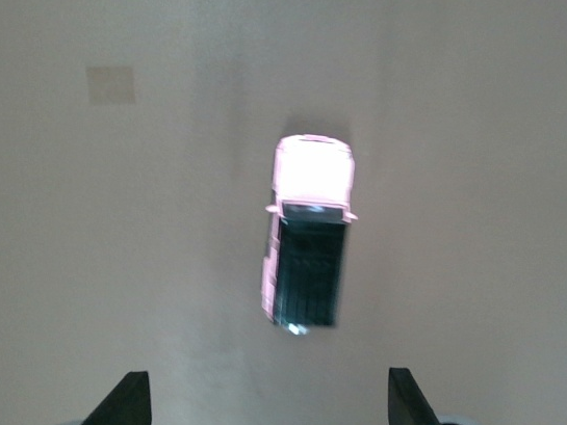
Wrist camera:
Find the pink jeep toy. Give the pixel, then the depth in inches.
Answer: (x=310, y=233), 9.6 inches
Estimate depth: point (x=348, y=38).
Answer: The z-distance from the camera to point (x=348, y=38) is 10.8 inches.
